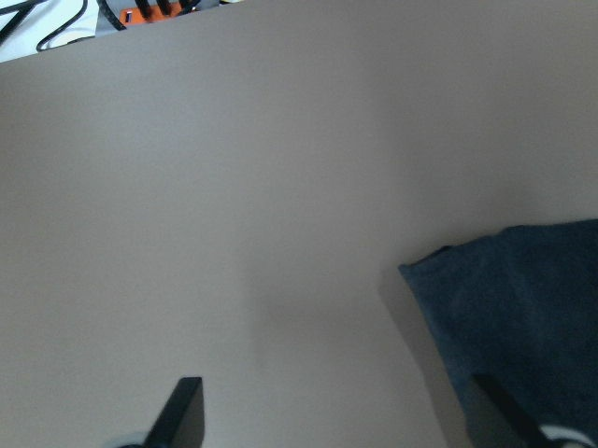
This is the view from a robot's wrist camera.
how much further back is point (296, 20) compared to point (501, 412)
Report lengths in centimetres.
15.9 centimetres
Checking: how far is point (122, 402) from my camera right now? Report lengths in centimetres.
21.4 centimetres
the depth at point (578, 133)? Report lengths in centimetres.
22.9 centimetres
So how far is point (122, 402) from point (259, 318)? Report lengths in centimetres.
7.8 centimetres
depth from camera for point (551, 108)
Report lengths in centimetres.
23.5 centimetres
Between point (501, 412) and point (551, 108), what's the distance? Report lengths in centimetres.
18.9 centimetres
